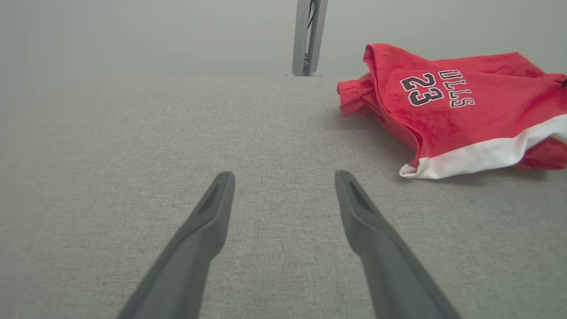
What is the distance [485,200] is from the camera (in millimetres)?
224

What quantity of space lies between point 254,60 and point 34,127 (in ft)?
1.61

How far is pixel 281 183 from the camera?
8.99 inches

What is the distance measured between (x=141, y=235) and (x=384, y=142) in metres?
0.24

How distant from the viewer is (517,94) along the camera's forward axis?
235mm

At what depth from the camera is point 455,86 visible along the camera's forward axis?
232 millimetres

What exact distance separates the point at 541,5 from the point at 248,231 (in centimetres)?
90.9

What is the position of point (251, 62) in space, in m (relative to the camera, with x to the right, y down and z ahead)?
(-0.087, -0.260, 0.671)

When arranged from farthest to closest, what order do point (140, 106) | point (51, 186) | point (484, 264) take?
point (140, 106) → point (51, 186) → point (484, 264)

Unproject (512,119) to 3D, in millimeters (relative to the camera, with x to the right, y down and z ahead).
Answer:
(207, -36, 219)

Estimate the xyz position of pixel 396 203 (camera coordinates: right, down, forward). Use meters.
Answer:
(0.096, 0.038, 0.218)

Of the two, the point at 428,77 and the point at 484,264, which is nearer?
the point at 484,264

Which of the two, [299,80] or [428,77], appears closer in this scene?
[428,77]

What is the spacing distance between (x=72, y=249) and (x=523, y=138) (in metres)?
0.36

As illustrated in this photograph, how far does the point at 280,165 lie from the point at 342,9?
533mm

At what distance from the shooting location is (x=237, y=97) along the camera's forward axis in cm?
34.6

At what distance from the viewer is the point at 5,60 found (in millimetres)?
622

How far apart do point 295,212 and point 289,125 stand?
117mm

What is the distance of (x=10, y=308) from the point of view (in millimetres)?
156

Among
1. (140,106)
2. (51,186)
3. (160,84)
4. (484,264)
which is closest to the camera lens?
(484,264)

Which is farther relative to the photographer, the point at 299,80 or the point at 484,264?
the point at 299,80

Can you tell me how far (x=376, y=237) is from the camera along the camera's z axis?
0.237ft

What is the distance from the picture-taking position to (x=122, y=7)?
1.830 ft
